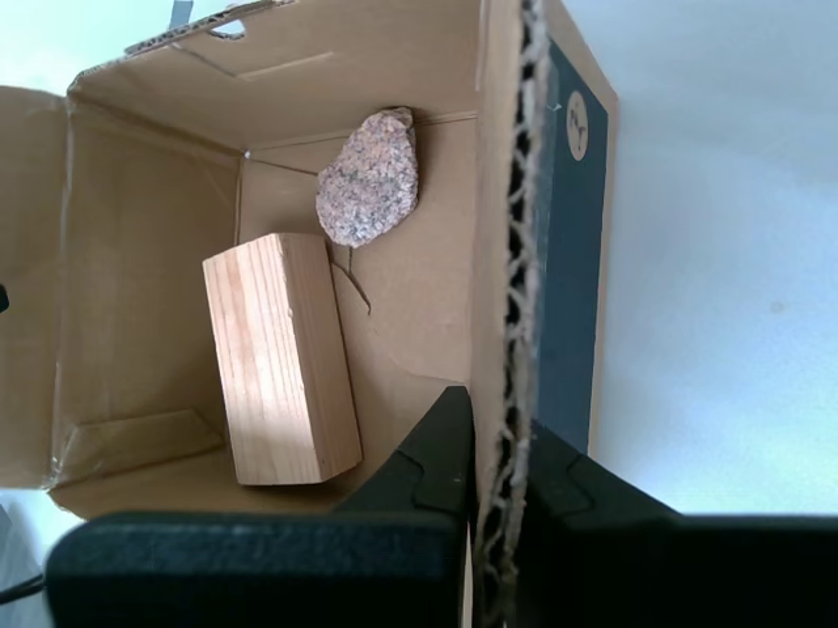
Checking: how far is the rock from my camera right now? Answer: 23.7 cm
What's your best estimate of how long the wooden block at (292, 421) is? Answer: 11.9 cm
